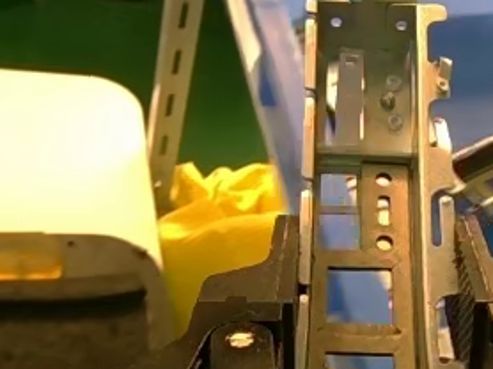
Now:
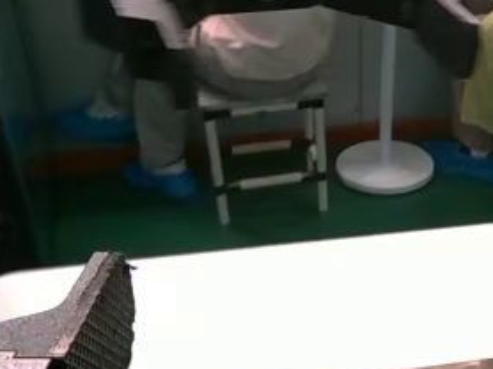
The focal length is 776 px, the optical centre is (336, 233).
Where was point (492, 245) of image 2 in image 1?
[80, 103]
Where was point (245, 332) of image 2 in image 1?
out of view
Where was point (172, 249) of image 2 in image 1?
out of view
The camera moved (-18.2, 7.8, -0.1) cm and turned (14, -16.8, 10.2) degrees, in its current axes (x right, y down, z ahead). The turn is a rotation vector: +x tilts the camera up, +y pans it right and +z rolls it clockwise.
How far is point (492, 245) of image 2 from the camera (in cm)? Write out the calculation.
Match in image 1: (80, 103)
Lens distortion: small
Corrected for the turn = (80, 103) rotated by (-14, 16.8, -10.2) degrees = (316, 321)
Disparity in x = 316 − 492 = -176 px
Pixels from centre = 316 − 336 = -20 px
Depth = (focal length × move right − pixels from centre × move ahead) ÷ disparity = (776 × (-18.2) − (-20) × (-0.1)) ÷ (-176) = (-14123.2 − 2) ÷ (-176) = -14125.2 ÷ (-176) = 80.3 cm
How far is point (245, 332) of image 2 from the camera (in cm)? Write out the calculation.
Match in image 1: out of view, so can't triangulate
Depth by eye ≈ 68.4 cm
